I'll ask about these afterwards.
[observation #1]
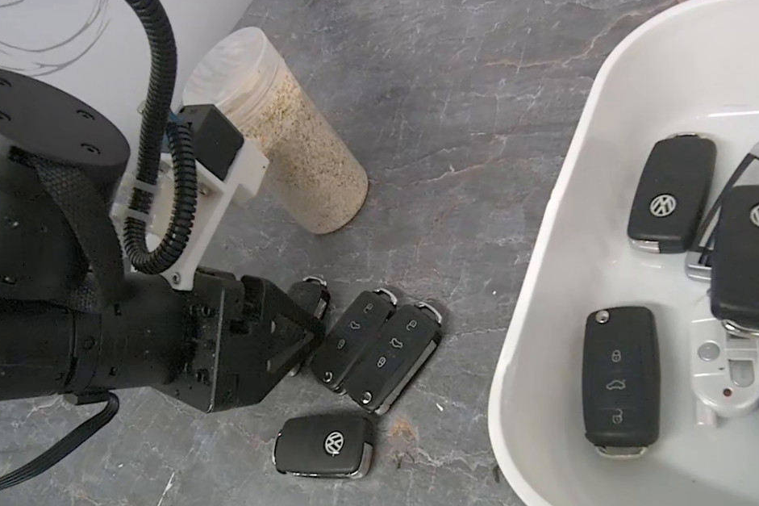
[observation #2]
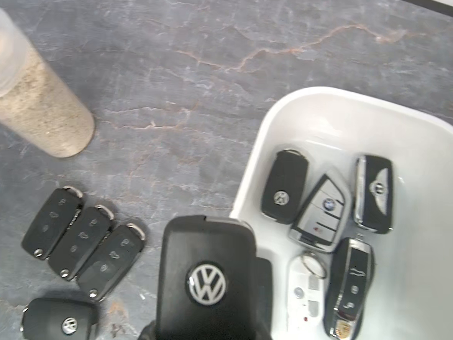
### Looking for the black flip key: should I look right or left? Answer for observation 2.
left

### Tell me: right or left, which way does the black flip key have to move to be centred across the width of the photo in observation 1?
left

